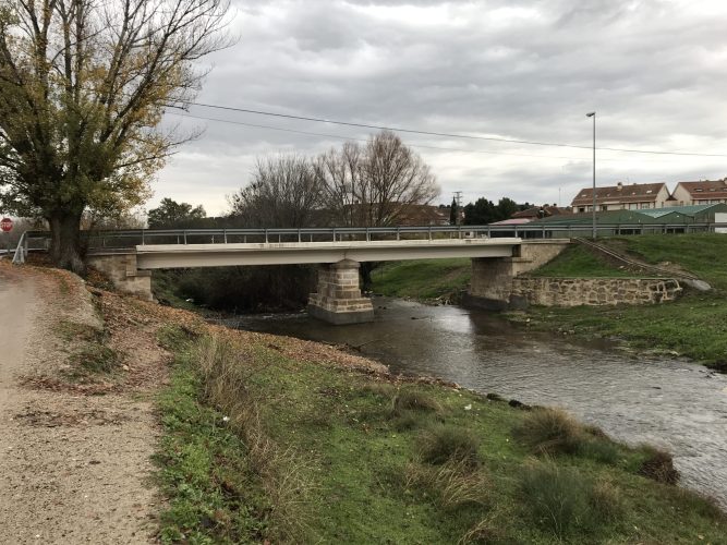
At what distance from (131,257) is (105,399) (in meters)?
19.9

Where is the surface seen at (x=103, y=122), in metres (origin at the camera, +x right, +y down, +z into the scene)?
(-9.96, -5.73, 19.48)

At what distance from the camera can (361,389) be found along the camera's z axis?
11.0 meters

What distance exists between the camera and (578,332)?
80.2ft

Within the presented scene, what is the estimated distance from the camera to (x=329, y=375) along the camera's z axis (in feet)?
40.7

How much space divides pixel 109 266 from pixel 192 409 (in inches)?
819

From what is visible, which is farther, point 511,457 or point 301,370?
point 301,370

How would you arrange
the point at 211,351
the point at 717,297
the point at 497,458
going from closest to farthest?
the point at 497,458 → the point at 211,351 → the point at 717,297

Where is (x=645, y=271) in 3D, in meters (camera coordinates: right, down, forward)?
(16.65, -0.03, 30.05)

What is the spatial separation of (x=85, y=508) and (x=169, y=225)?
58.9 m

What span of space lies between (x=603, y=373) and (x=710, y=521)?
10.5m

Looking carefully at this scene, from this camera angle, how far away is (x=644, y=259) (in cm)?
3254

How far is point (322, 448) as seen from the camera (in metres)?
7.45

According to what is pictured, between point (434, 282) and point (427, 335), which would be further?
point (434, 282)

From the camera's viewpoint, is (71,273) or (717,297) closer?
(71,273)

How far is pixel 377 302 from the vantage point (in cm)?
4097

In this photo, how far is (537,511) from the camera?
6.01m

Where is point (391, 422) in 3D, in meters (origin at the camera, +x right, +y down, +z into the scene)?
(0.50, 2.63, 8.95)

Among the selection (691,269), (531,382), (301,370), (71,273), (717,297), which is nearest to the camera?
(301,370)

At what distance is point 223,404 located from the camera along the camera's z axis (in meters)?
7.45

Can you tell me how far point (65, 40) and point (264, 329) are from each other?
51.6 feet

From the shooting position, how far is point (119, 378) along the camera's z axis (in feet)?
27.8

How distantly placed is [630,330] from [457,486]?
64.9 feet
